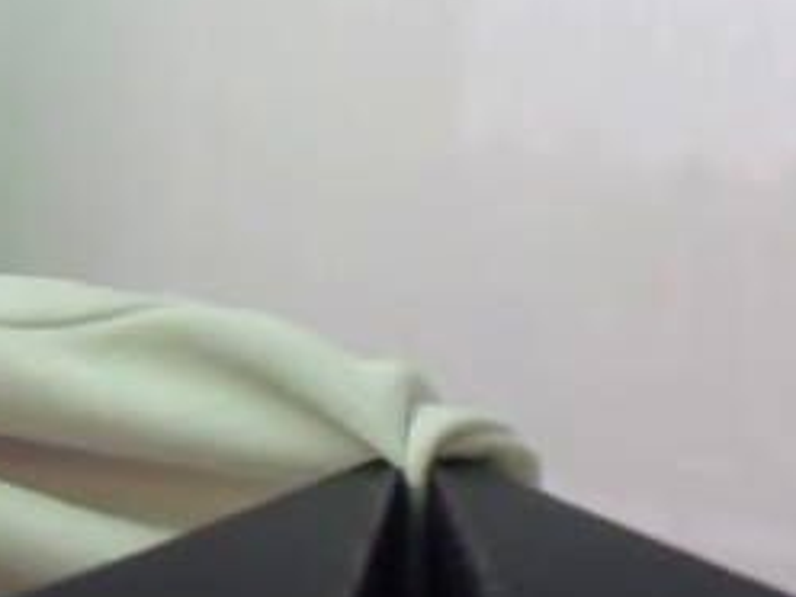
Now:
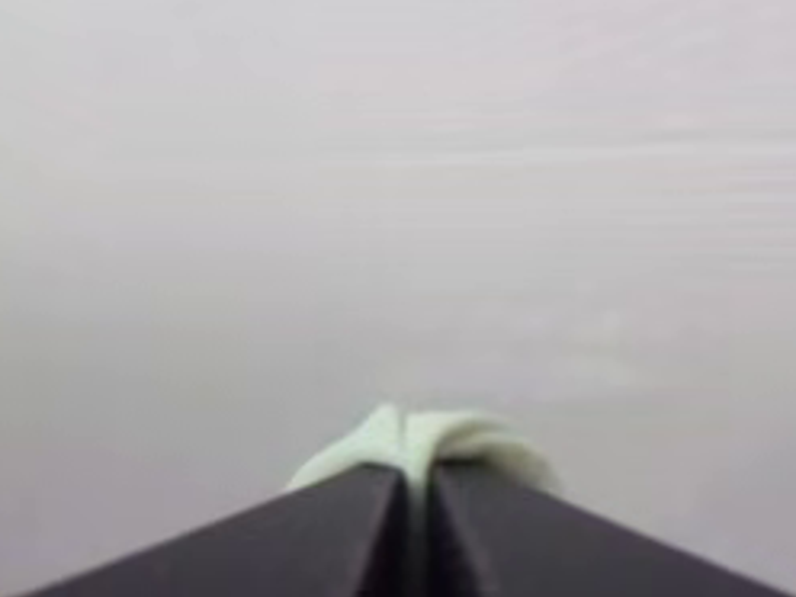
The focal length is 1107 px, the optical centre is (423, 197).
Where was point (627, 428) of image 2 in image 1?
out of view
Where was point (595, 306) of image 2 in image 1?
out of view
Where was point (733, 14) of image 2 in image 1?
out of view
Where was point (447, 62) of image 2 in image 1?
out of view
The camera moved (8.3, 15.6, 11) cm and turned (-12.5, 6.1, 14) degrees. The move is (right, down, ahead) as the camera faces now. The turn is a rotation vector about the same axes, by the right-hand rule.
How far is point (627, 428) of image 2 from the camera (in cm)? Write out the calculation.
In image 1: out of view, so can't triangulate
Estimated depth ≈ 53.1 cm
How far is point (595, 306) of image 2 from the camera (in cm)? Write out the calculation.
In image 1: out of view, so can't triangulate
Estimated depth ≈ 52.0 cm
